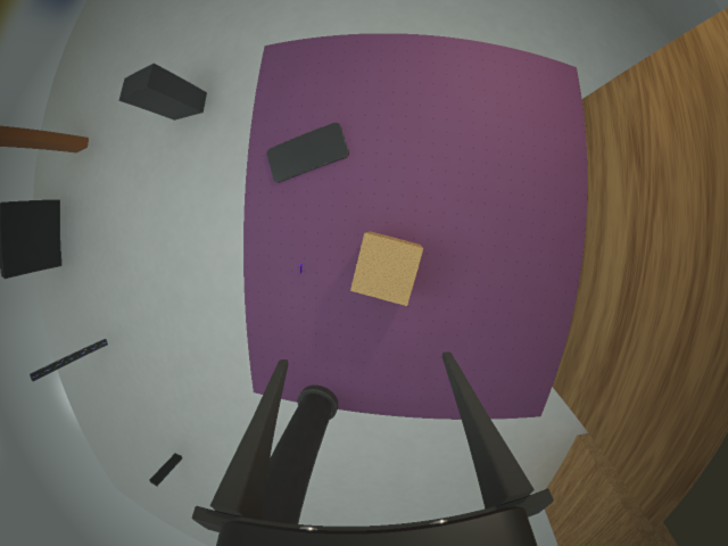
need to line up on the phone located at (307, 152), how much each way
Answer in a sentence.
I'd say 9.2 cm left and 10.3 cm up.

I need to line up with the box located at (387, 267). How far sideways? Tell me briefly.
4.2 cm right, roughly.

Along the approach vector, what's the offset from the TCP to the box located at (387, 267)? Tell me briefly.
Approx. 27.5 cm.

